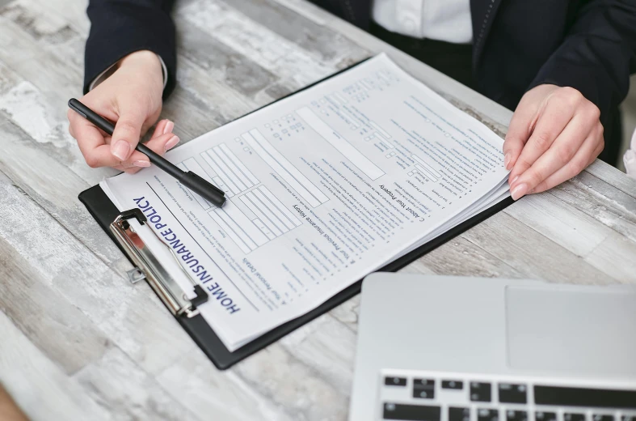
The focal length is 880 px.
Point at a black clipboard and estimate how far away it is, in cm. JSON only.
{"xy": [272, 336], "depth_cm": 62.7}
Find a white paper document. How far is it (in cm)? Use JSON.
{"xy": [314, 193], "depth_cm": 71.0}
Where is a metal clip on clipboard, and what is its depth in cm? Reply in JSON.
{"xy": [154, 267], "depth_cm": 65.8}
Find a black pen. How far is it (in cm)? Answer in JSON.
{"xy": [156, 158], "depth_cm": 71.6}
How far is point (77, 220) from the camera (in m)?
0.702
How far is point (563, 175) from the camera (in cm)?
71.8
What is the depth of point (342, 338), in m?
0.629
